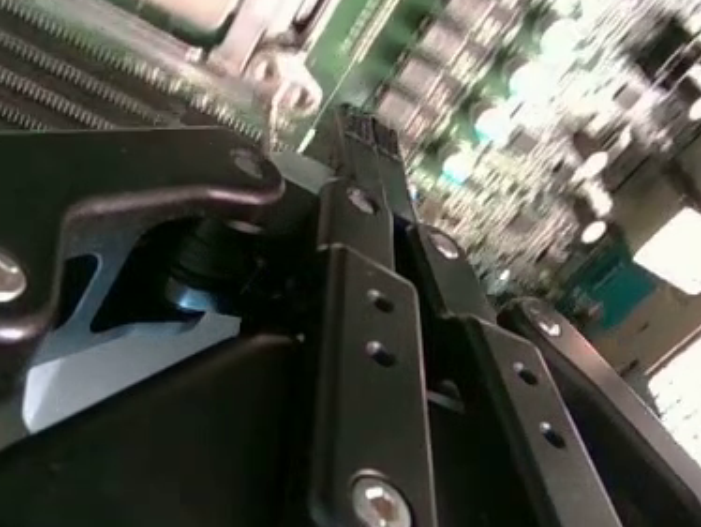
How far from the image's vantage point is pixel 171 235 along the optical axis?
112 mm

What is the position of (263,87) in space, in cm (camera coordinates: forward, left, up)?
(20.0, 2.3, 4.7)

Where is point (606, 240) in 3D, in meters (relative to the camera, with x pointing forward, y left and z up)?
(0.233, -0.078, 0.007)

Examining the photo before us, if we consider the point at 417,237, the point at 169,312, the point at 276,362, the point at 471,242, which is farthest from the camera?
the point at 471,242

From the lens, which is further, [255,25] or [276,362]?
[255,25]

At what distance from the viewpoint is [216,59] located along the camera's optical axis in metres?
0.193

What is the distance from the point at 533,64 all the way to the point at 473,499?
0.447 feet

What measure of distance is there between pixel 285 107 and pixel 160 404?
144mm

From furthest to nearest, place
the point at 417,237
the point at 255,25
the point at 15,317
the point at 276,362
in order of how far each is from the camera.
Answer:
the point at 255,25 → the point at 417,237 → the point at 276,362 → the point at 15,317

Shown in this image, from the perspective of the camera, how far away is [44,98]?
205 millimetres

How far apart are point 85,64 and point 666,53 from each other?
0.498 feet

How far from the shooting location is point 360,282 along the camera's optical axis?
10.2 cm

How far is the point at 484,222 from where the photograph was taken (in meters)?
0.230

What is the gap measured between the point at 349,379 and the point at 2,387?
0.120 feet

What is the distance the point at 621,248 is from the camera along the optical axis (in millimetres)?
231

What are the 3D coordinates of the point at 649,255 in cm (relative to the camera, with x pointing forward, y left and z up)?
(20.0, -7.8, 0.2)

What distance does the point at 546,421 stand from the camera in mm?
97

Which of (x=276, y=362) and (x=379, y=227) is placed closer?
(x=276, y=362)

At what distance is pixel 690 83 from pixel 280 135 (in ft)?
0.354

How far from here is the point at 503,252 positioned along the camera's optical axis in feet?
0.775

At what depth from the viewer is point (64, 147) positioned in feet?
0.320
